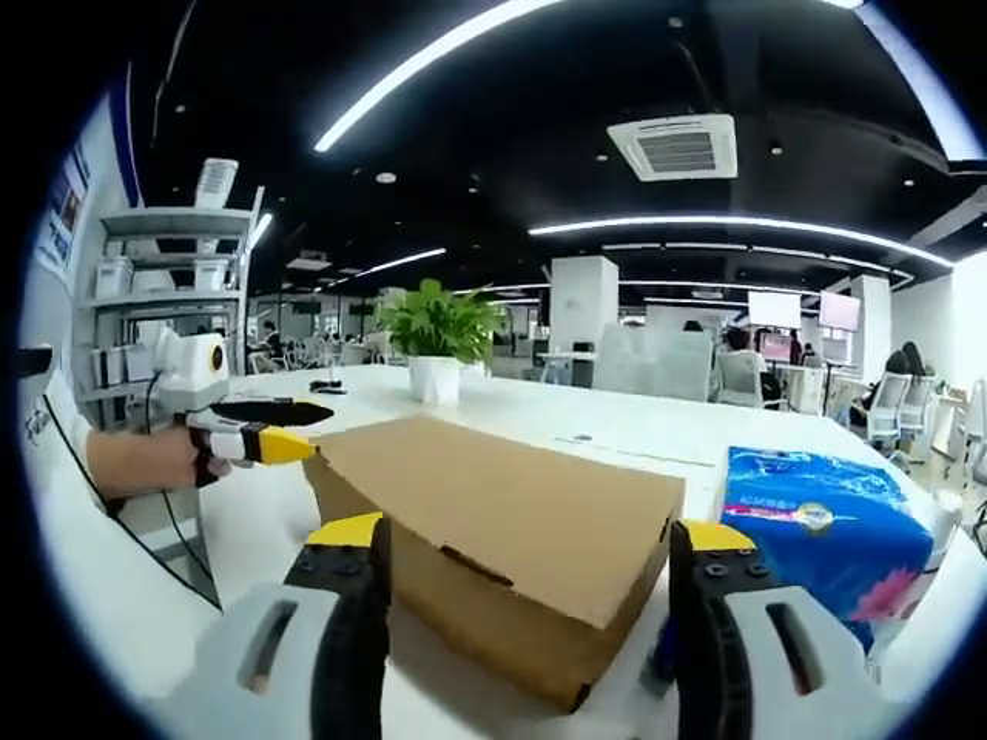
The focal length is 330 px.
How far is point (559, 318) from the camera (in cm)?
581.7
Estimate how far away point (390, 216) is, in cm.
370.2
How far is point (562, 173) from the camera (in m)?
2.771
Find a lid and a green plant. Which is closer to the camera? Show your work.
Lid: at (563, 528), depth ≈ 14.4 cm
Green plant: at (434, 322), depth ≈ 80.6 cm
Comparison: 14.4 < 80.6
Closer: lid
